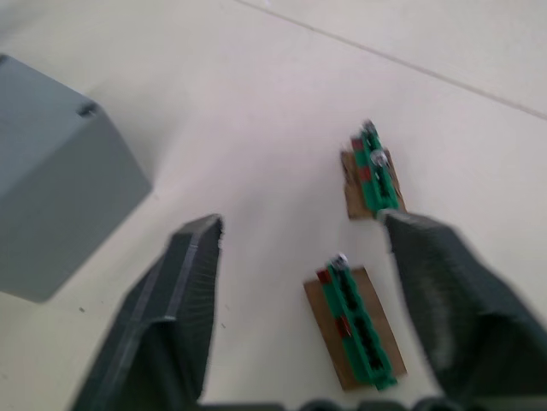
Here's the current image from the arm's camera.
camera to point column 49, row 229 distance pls about 5.1 inches
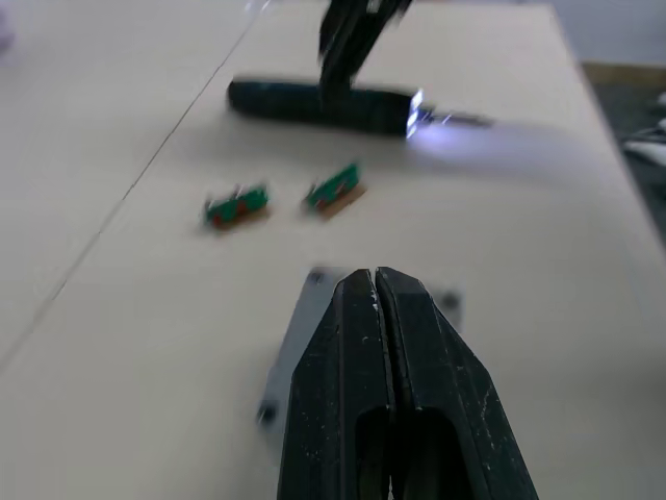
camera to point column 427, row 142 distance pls about 13.9 inches
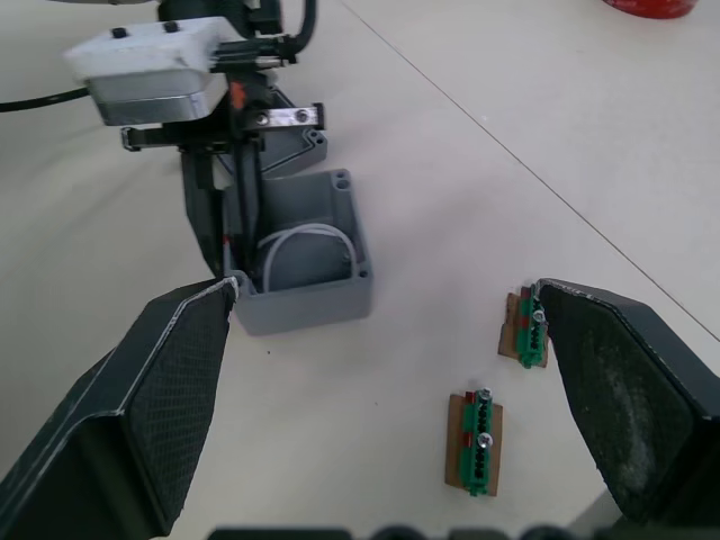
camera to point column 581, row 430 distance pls about 3.3 inches
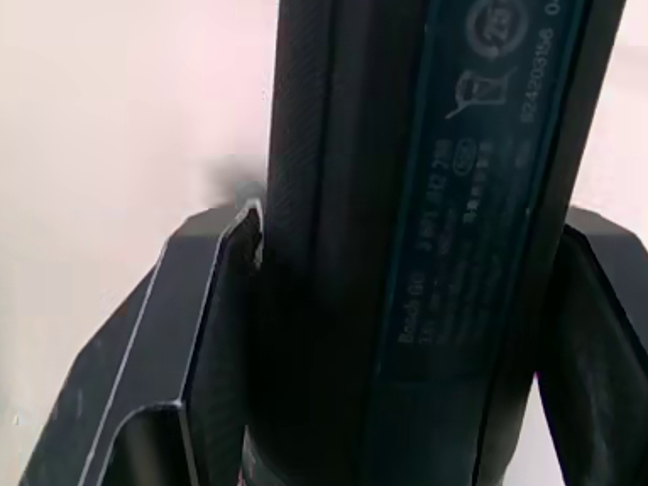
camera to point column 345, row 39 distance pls about 2.4 inches
